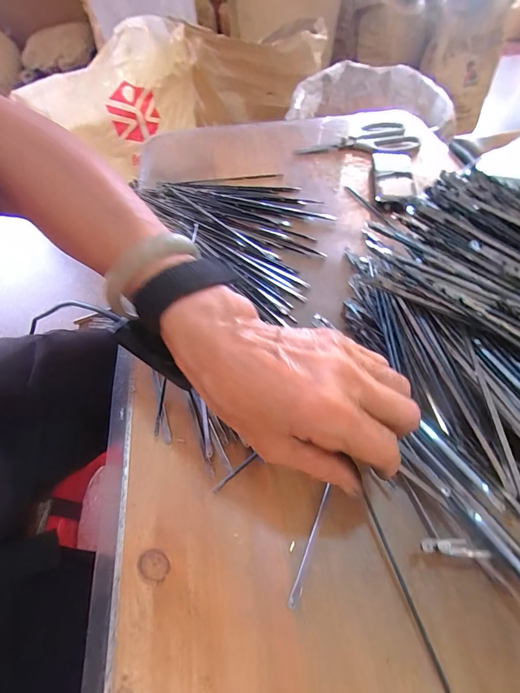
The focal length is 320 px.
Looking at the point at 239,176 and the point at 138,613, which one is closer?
the point at 138,613

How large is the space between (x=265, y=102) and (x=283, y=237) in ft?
2.279

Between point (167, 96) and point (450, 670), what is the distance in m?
1.011

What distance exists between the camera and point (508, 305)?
0.237 meters

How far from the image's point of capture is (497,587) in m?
0.196

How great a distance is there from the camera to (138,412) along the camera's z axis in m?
0.267

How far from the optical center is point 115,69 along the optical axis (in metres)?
0.630

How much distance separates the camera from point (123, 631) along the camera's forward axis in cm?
18.7

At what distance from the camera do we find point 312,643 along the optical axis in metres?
0.184

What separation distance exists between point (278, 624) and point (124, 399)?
19.2 centimetres

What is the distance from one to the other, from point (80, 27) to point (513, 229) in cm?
231.0

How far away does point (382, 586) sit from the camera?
19.8 centimetres

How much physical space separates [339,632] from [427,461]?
0.378 feet

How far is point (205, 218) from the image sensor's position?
405mm

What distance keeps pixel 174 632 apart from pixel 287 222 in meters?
0.400

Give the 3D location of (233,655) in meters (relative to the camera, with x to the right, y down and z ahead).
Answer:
(-0.015, 0.175, 0.182)

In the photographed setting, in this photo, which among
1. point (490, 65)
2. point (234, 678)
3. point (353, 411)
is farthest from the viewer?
point (490, 65)

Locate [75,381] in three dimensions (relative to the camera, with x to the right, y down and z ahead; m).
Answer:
(-0.224, 0.042, 0.390)

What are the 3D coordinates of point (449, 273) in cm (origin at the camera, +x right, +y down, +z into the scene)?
(15.3, -5.9, 25.9)

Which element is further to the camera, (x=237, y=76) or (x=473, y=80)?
(x=473, y=80)

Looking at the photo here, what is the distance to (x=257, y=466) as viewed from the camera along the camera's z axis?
238mm

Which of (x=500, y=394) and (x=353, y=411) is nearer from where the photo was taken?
(x=353, y=411)

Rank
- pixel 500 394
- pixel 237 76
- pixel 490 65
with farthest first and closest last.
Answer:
pixel 490 65 → pixel 237 76 → pixel 500 394
